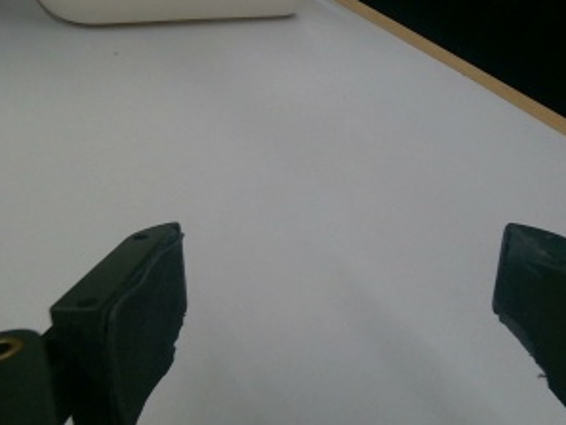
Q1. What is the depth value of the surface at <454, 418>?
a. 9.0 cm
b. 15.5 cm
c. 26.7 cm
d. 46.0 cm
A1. b.

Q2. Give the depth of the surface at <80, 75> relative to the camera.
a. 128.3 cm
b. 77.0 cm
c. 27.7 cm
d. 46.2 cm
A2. c.

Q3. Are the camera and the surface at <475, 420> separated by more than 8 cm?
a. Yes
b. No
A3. a.

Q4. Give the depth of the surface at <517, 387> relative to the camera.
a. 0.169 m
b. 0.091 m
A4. a.

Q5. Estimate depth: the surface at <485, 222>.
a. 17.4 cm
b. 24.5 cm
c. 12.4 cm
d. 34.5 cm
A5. b.

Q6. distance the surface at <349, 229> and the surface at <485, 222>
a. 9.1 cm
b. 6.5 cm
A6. a.

